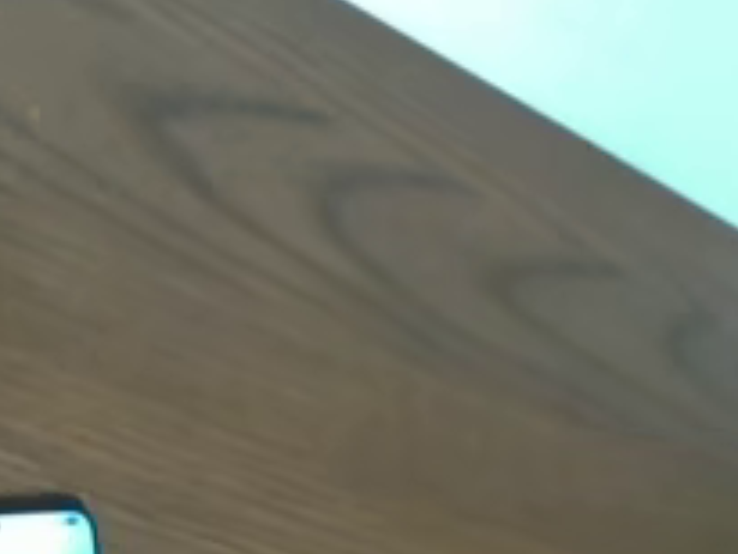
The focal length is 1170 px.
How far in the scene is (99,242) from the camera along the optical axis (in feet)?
1.40

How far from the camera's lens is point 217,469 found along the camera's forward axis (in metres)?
0.43

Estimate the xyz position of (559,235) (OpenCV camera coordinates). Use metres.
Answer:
(0.090, -0.019, 0.623)

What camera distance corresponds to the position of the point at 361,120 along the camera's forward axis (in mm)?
546

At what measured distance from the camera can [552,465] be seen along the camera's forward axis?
0.57 m

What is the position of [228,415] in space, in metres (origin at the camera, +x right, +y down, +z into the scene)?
(-0.054, 0.053, 0.445)

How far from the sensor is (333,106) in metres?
0.54

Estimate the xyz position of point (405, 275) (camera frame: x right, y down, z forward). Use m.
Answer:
(0.013, 0.000, 0.536)

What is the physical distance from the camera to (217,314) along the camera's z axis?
0.46 metres

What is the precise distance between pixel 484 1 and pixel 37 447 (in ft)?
1.00

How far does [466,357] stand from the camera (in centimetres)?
54.9

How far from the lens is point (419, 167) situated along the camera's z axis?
56.3cm

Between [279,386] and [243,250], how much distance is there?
5.7 cm

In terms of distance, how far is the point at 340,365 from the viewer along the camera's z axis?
0.49 metres

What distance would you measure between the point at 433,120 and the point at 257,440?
201 millimetres

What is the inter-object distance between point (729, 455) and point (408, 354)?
0.766 feet
